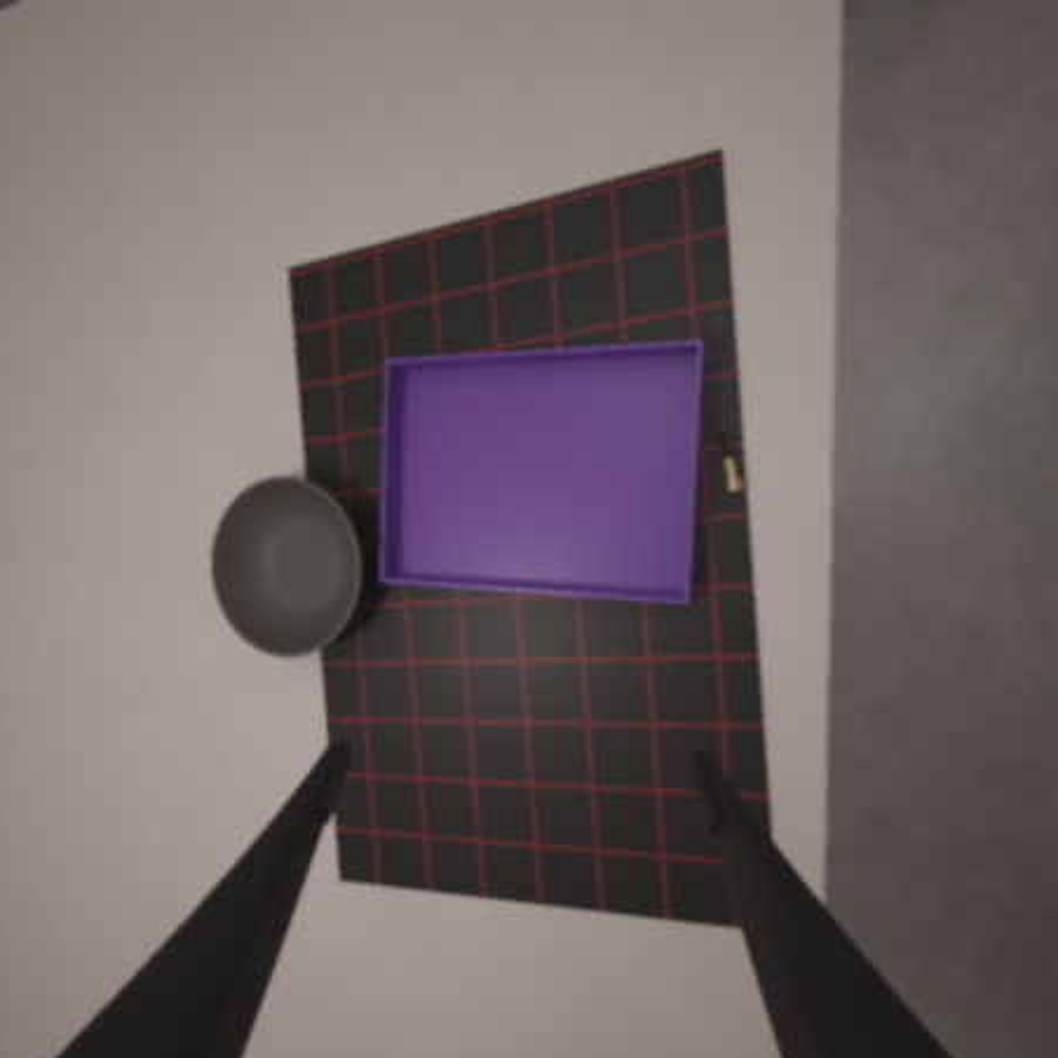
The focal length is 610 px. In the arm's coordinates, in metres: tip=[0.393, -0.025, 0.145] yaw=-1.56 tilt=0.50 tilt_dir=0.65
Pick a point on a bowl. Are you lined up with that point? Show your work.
Bowl: pixel (285, 566)
Going straight down, the gripper lands at: (644, 622)
Gap right in the image ≈ -0.253 m
Gap up in the image ≈ 0.024 m
Image right, in the arm's axes = (cos(yaw), sin(yaw)) = (cos(-1.56), sin(-1.56)) = (0.011, -1.000)
Image up, in the arm's axes = (-sin(yaw), cos(yaw)) = (1.000, 0.011)
Move = gap right × image right + gap up × image up = -0.253 × (0.011, -1.000) + 0.024 × (1.000, 0.011) = (0.021, 0.253) m
Goal = tip + move = (0.393, -0.025) + (0.021, 0.253) = (0.414, 0.228) m
Distance to move = √(0.021² + 0.253²) = 0.254 m
Lined up (within 0.02 m)? 0.254 ≥ 0.02, so no
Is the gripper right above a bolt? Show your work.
Bolt: pixel (728, 463)
Going straight down, the gripper lands at: (644, 622)
Gap right in the image ≈ 0.043 m
Gap up in the image ≈ 0.092 m
Image right, in the arm's axes = (cos(yaw), sin(yaw)) = (cos(-1.56), sin(-1.56)) = (0.011, -1.000)
Image up, in the arm's axes = (-sin(yaw), cos(yaw)) = (1.000, 0.011)
Move = gap right × image right + gap up × image up = 0.043 × (0.011, -1.000) + 0.092 × (1.000, 0.011) = (0.092, -0.042) m
Goal = tip + move = (0.393, -0.025) + (0.092, -0.042) = (0.485, -0.067) m
Distance to move = √(0.092² + (-0.042)²) = 0.101 m
Lined up (within 0.02 m)? 0.101 ≥ 0.02, so no
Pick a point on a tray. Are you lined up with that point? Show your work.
Tray: pixel (545, 470)
Going straight down, the gripper lands at: (644, 622)
Gap right in the image ≈ -0.062 m
Gap up in the image ≈ 0.090 m
Image right, in the arm's axes = (cos(yaw), sin(yaw)) = (cos(-1.56), sin(-1.56)) = (0.011, -1.000)
Image up, in the arm's axes = (-sin(yaw), cos(yaw)) = (1.000, 0.011)
Move = gap right × image right + gap up × image up = -0.062 × (0.011, -1.000) + 0.090 × (1.000, 0.011) = (0.089, 0.063) m
Goal = tip + move = (0.393, -0.025) + (0.089, 0.063) = (0.482, 0.038) m
Distance to move = √(0.089² + 0.063²) = 0.109 m
Lined up (within 0.02 m)? 0.109 ≥ 0.02, so no
